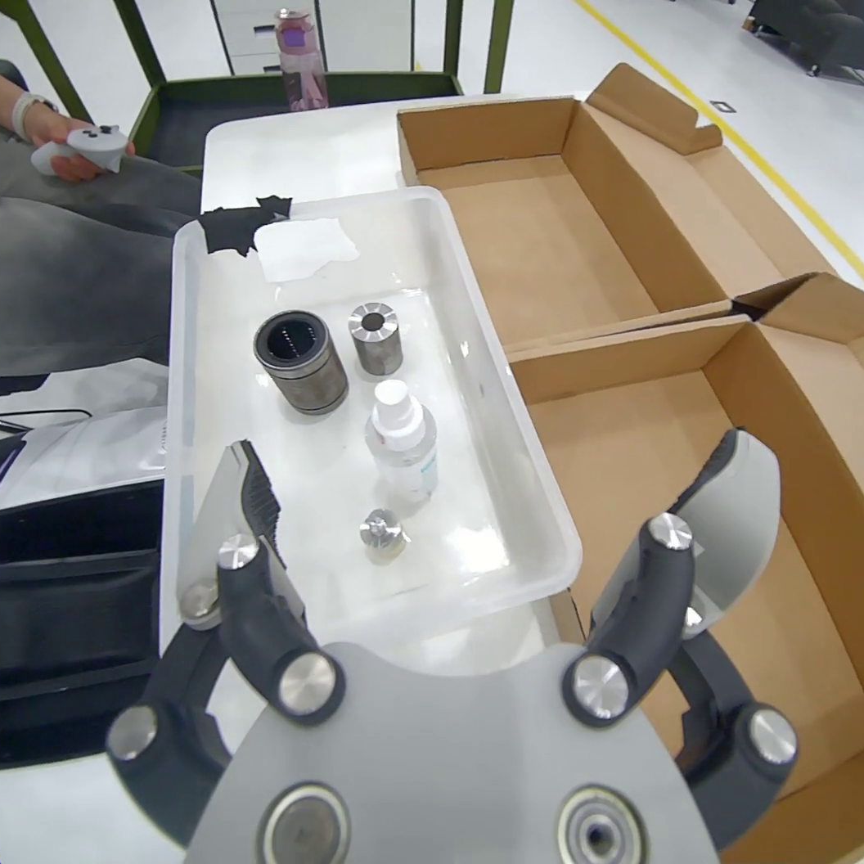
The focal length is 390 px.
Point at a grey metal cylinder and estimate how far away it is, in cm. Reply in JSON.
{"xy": [375, 335], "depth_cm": 29.7}
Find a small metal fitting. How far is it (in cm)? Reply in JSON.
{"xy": [383, 533], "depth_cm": 25.7}
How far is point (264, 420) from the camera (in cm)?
31.7
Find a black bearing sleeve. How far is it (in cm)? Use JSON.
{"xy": [301, 360], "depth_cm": 26.3}
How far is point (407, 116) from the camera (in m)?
0.400
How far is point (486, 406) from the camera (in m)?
0.275
